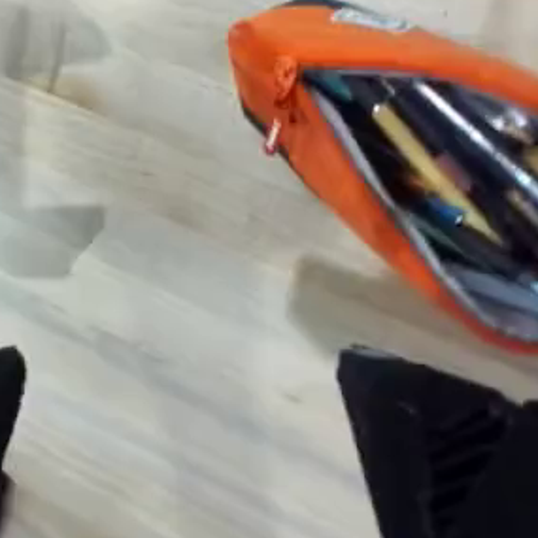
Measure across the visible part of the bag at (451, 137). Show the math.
Actual size ≈ 9.5 cm
Edges: (372, 247), (506, 63)
Size in the image = √((506 − 372)² + (247 − 63)²) = 228 px
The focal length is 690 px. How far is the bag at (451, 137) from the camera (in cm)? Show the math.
Depth = focal length × actual size ÷ size in the image = 690 × 9.5 ÷ 228 = 28.8 cm
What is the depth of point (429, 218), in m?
0.336
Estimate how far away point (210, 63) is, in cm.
42.1
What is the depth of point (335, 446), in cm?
43.3
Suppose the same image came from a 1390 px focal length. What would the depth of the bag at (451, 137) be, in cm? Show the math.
Depth = focal length × actual size ÷ size in the image = 1390 × 9.5 ÷ 228 = 57.9 cm
